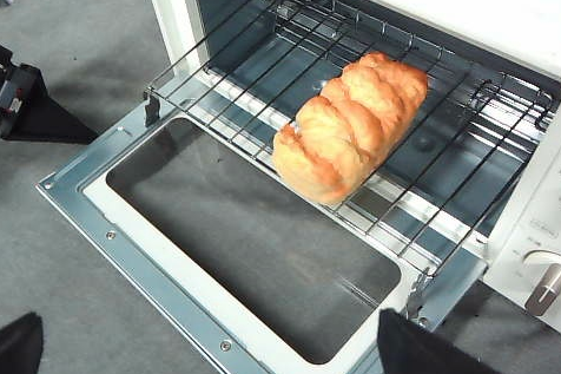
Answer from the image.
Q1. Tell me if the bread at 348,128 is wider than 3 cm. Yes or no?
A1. yes

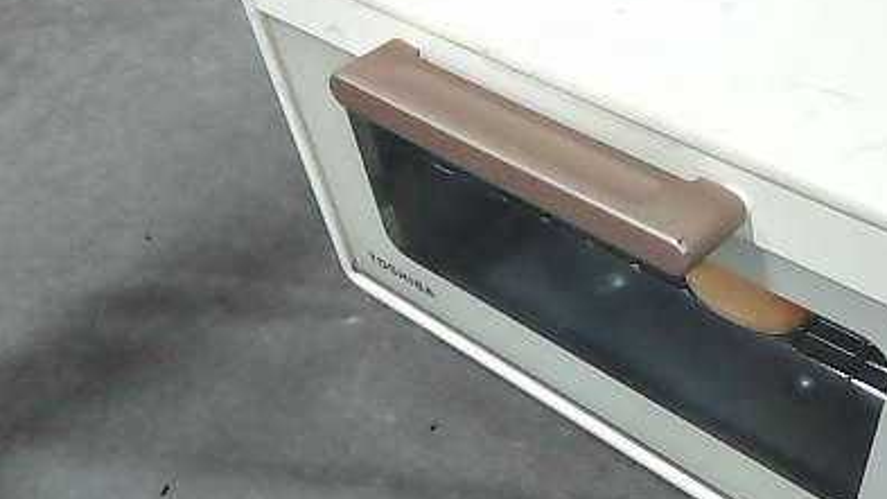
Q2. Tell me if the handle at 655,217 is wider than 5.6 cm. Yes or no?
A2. no

